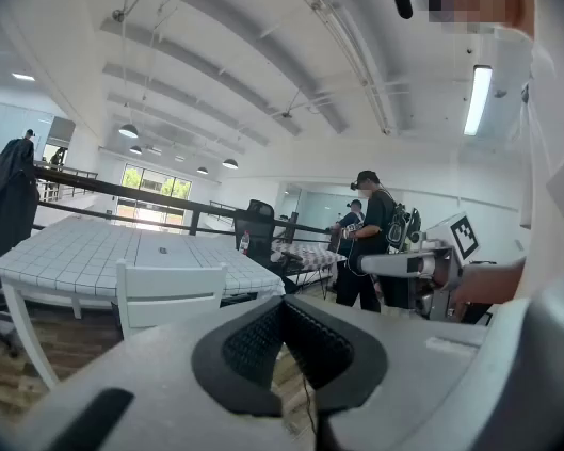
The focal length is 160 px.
Between the point at column 177, row 133 and the point at column 317, row 252, the more distant from the lens is the point at column 177, row 133.
Between the point at column 193, row 177 and the point at column 389, row 143, the more distant from the lens is the point at column 193, row 177.
Between the point at column 262, row 101 and the point at column 189, row 273, the more distant from the lens is the point at column 262, row 101.
The estimated depth of the point at column 244, row 242 from the camera is 1.23 meters.
The straight-line distance between the point at column 177, row 133 and the point at column 193, row 177 is 1.73 meters.
